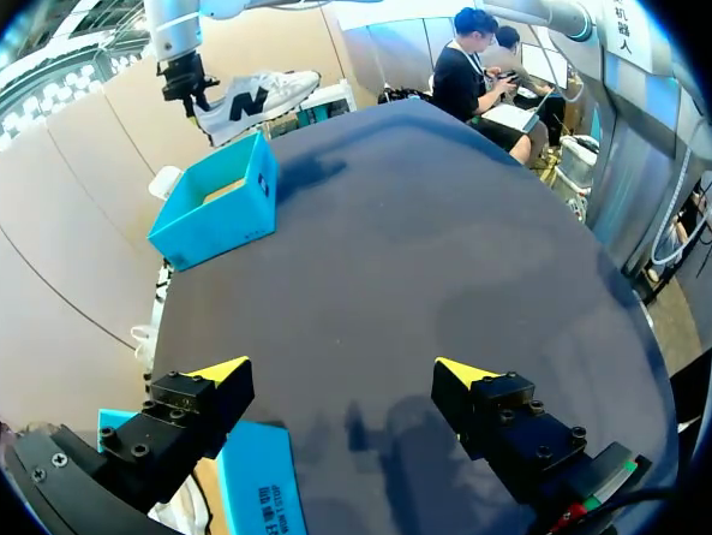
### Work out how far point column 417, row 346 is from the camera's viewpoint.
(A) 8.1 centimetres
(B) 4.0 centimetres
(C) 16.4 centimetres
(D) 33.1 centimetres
(D)

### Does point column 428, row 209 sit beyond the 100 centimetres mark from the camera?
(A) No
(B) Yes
(A)

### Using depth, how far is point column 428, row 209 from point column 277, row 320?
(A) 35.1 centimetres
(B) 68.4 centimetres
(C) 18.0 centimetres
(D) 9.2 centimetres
(A)

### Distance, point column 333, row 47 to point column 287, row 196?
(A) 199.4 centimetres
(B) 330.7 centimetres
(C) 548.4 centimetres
(A)

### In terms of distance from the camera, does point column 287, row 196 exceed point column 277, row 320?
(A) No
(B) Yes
(B)

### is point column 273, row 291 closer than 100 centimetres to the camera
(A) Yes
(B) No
(A)

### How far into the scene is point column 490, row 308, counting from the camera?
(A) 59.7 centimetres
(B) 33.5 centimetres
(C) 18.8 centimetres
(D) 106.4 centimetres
(B)

